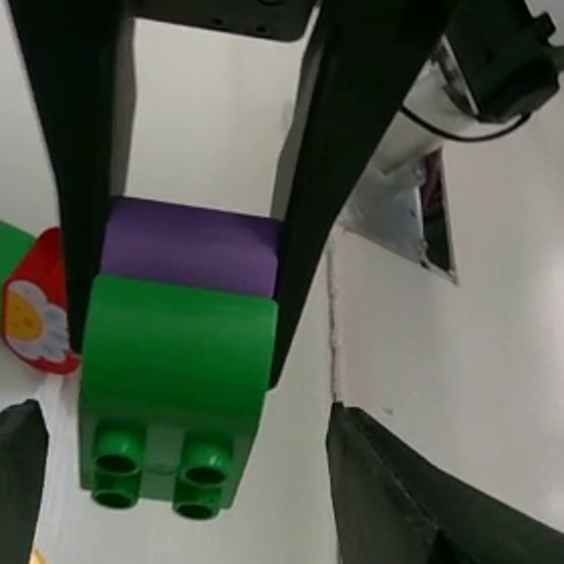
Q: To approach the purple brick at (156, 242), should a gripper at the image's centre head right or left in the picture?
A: left
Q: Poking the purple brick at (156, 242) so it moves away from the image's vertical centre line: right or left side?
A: right
